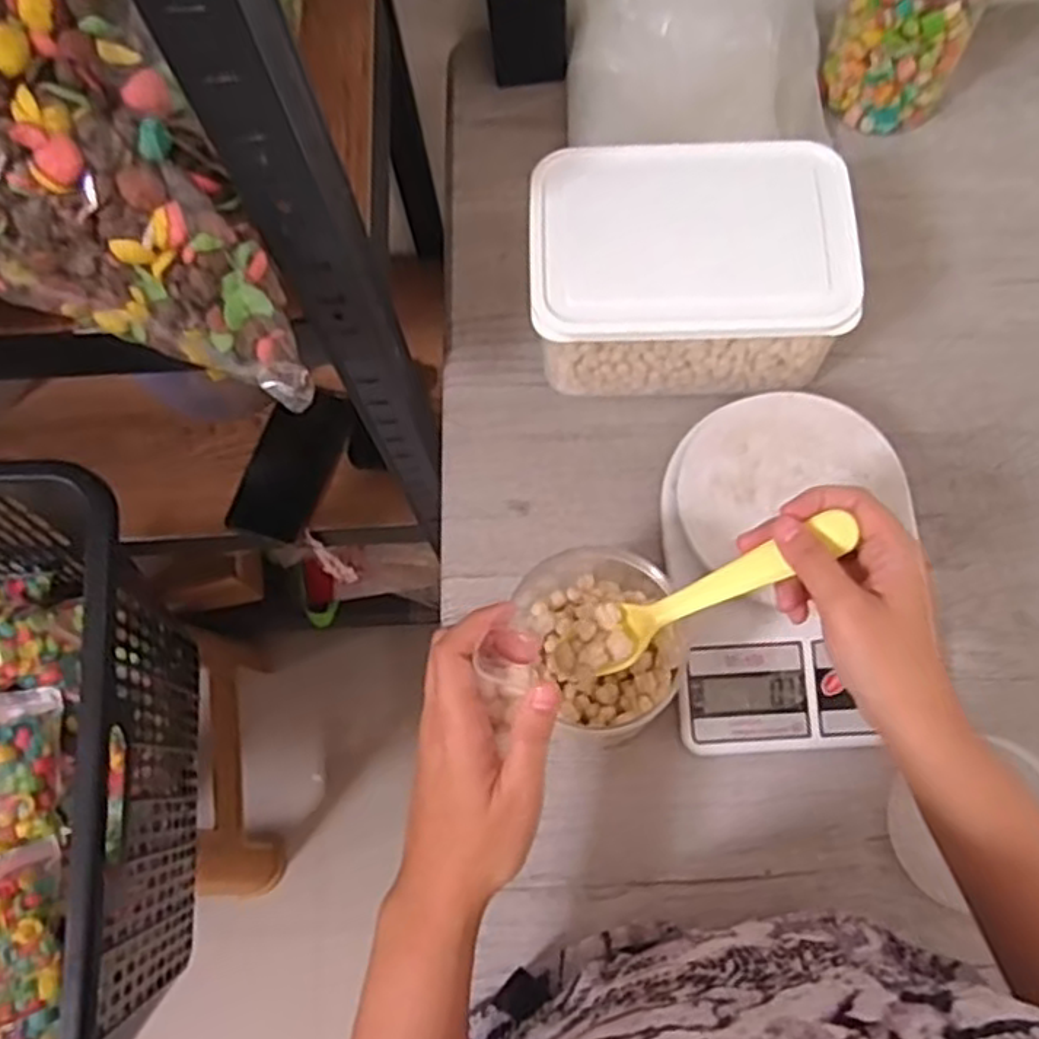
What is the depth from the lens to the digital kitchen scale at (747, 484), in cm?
50.7
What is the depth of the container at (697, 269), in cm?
52.7
